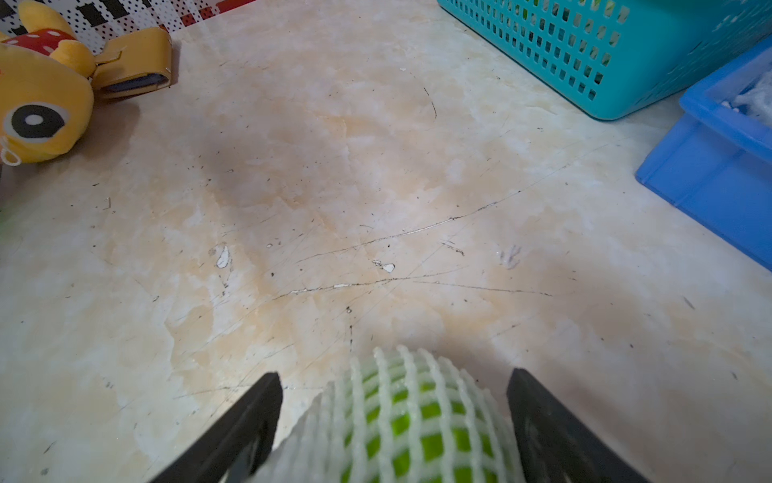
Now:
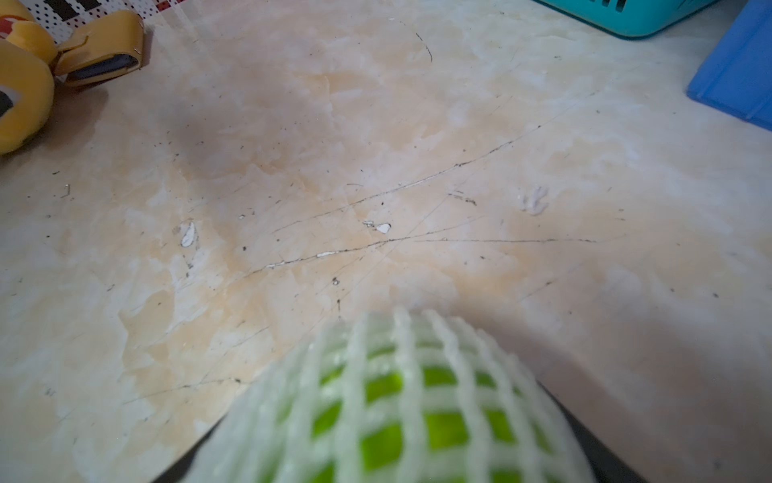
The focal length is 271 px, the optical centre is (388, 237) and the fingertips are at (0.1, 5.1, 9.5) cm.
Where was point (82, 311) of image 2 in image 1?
[132, 317]
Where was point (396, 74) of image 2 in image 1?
[404, 126]
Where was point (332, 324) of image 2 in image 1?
[346, 345]
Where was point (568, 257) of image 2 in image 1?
[530, 306]
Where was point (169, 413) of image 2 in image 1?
[214, 408]
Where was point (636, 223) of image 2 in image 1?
[583, 283]
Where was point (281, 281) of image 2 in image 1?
[303, 306]
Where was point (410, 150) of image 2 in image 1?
[413, 200]
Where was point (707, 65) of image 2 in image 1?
[653, 155]
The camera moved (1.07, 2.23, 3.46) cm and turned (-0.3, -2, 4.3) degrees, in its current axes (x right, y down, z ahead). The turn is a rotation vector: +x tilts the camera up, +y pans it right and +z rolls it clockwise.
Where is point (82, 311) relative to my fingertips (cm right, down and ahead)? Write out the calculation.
Match in image 1: (132, 317)
Lens distortion: small
Corrected for the turn = (132, 317) rotated by (0.3, 2, -4.3) degrees = (156, 331)
Disparity in x = 156 - 82 = 74 px
Pixels from centre = 156 - 388 = -232 px
Depth = (focal length * move right - pixels from centre * move ahead) / disparity = (271 * 1.07 - (-232) * 3.46) / 74 = (289.97 - (-802.72)) / 74 = 1092.69 / 74 = 14.8 cm
Right of the camera ~ -16.8 cm
Down from the camera ~ 3.8 cm
From the fingertips = (right, down, depth) - fingertips = (-16.8, 3.8, 14.8) - (0.1, 5.1, 9.5) = (-16.9, -1.3, 5.3) cm
Between the fingers? no
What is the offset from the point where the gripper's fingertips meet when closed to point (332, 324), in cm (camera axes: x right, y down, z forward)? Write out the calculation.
Match in image 1: (346, 345)
Lens distortion: small
Corrected for the turn = (346, 345) rotated by (0.3, 2, -4.3) degrees = (364, 345)
Disparity in x = 364 - 332 = 32 px
Pixels from centre = 364 - 388 = -24 px
Depth = (focal length * move right - pixels from centre * move ahead) / disparity = (271 * 1.07 - (-24) * 3.46) / 32 = (289.97 - (-83.04)) / 32 = 373.01 / 32 = 11.7 cm
Right of the camera ~ -2.4 cm
Down from the camera ~ 3.5 cm
From the fingertips = (right, down, depth) - fingertips = (-2.4, 3.5, 11.7) - (0.1, 5.1, 9.5) = (-2.5, -1.6, 2.2) cm
Between the fingers? no
